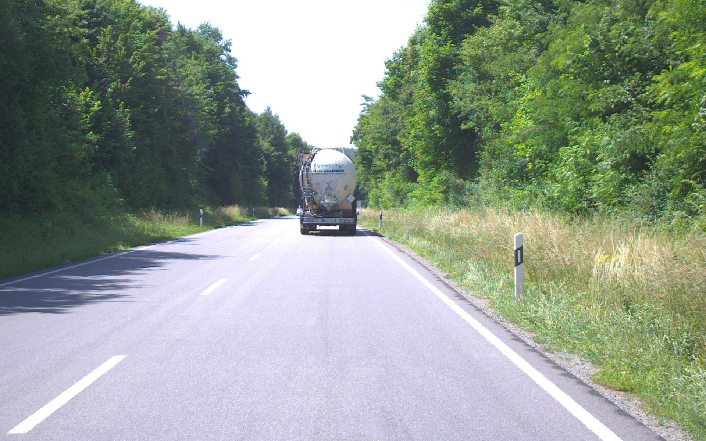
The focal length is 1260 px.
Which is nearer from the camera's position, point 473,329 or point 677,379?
point 677,379

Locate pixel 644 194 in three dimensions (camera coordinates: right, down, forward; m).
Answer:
(6.77, -0.49, 29.03)

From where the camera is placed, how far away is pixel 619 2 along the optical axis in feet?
107

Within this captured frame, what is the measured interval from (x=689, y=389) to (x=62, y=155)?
39802mm

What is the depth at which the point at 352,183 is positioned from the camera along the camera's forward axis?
54.0 meters

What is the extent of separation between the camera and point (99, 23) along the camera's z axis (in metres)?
70.9

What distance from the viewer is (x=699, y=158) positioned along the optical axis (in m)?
25.6

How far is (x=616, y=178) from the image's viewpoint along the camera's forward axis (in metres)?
30.2

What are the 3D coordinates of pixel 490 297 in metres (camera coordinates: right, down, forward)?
(2.27, 1.32, 20.50)

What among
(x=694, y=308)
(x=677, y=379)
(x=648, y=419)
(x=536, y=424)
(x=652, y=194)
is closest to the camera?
(x=536, y=424)

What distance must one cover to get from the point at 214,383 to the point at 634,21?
22029 millimetres

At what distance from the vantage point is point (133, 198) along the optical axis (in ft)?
221

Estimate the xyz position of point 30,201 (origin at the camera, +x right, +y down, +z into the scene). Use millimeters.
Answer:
(-11058, -514, 43521)

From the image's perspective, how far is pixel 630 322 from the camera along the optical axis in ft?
44.6

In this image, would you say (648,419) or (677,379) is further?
(677,379)

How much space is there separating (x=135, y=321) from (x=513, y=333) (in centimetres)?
466

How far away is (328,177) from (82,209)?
10.5m

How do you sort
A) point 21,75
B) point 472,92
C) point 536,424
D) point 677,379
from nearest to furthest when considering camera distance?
point 536,424, point 677,379, point 21,75, point 472,92

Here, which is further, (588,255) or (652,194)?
(652,194)

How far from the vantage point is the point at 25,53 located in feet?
137

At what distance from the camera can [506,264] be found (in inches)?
1031

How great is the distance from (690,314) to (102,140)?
51295mm

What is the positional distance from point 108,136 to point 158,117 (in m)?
14.0
